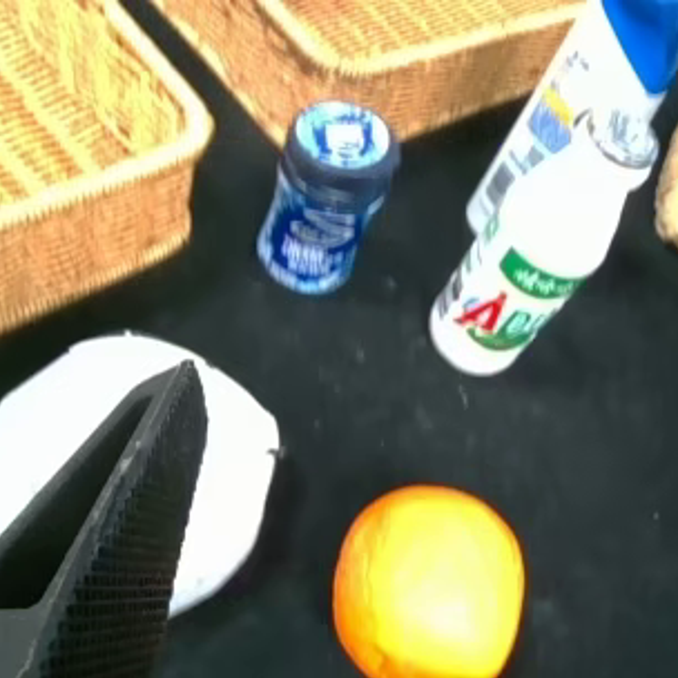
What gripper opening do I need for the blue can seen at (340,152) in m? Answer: 0.043
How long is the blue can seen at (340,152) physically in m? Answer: 0.091
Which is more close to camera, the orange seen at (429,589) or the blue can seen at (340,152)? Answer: orange
